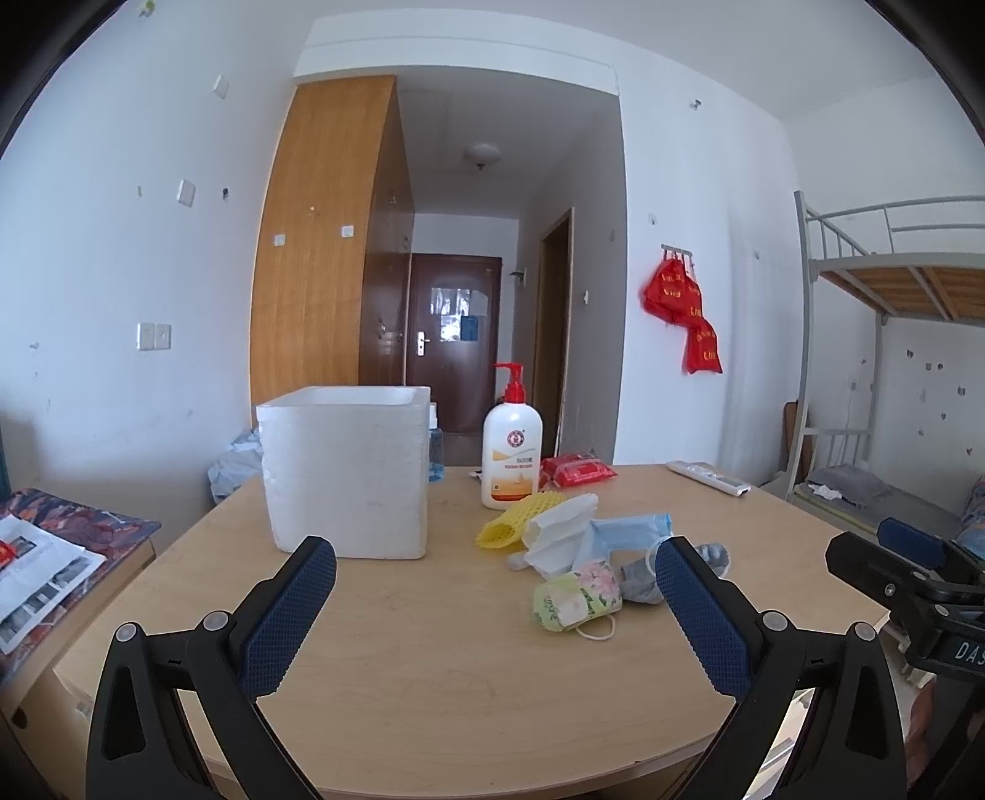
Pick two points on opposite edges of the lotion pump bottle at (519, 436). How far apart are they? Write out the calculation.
Actual size ≈ 7.8 cm
Edge pixels: (483, 434), (542, 438)
Size in pixels = √((542 − 483)² + (438 − 434)²) = 59 px
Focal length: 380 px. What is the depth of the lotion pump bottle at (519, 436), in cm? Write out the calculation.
Distance = focal length × actual size / size in pixels = 380 × 7.8 / 59 = 50.2 cm
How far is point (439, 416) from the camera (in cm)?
428.6
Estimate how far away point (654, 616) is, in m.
0.282
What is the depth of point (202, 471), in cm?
116.4
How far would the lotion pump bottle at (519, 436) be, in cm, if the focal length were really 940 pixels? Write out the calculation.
Distance = focal length × actual size / size in pixels = 940 × 7.8 / 59 = 124.3 cm
